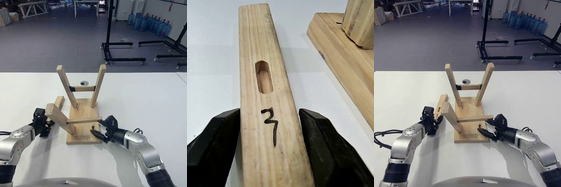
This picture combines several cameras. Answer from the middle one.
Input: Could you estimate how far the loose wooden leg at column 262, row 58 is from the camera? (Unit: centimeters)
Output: 11.0 centimeters
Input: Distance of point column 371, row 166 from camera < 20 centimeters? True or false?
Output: true
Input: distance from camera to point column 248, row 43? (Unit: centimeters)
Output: 12.0 centimeters
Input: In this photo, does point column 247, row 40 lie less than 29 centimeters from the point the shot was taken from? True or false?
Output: true
